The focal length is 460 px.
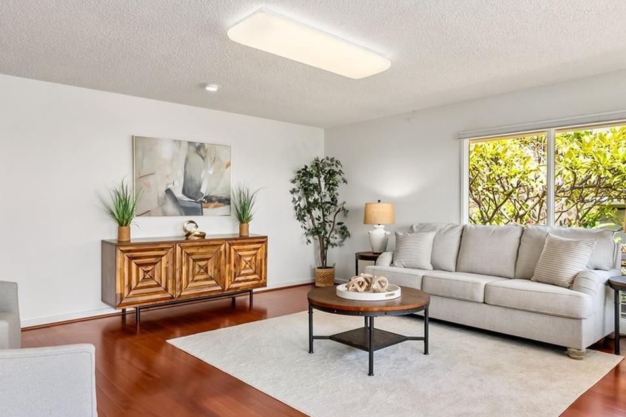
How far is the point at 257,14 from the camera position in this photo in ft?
9.55

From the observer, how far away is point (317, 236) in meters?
6.98

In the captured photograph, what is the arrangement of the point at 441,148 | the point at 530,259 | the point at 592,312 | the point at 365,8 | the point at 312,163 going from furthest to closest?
the point at 312,163 > the point at 441,148 > the point at 530,259 > the point at 592,312 > the point at 365,8

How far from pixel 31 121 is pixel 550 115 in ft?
17.1

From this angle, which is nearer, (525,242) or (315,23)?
(315,23)

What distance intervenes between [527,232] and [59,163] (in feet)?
15.7

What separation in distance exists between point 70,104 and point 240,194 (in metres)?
2.24

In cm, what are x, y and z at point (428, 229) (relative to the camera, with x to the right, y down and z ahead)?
(136, 25, 530)

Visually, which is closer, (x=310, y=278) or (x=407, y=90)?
(x=407, y=90)

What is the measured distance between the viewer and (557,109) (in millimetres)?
4582

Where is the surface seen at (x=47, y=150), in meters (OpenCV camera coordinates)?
(-2.66, -0.58, 4.75)

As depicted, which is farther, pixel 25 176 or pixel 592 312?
pixel 25 176

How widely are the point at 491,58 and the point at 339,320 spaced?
9.22 feet

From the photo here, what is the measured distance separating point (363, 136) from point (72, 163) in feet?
12.3

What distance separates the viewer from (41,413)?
1.53 m

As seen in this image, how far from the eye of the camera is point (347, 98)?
5299 mm

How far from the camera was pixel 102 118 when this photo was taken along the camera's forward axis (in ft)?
16.8

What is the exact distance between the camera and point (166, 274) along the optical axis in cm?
488

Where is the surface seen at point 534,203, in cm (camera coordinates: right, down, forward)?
(245, -6, 496)

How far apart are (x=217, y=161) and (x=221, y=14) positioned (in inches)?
124

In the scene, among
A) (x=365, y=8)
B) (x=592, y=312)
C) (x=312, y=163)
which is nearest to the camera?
(x=365, y=8)

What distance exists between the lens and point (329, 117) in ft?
21.3

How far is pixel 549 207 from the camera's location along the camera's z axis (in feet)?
15.7
